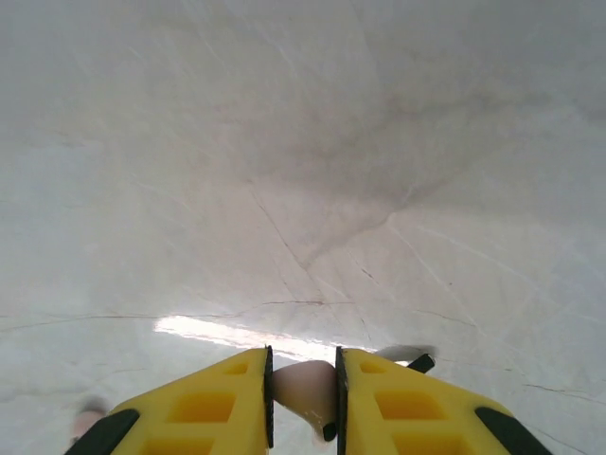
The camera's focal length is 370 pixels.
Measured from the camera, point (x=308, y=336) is 6.3in away.
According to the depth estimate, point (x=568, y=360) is 5.7in from the camera.
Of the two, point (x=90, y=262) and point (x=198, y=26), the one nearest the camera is point (x=198, y=26).
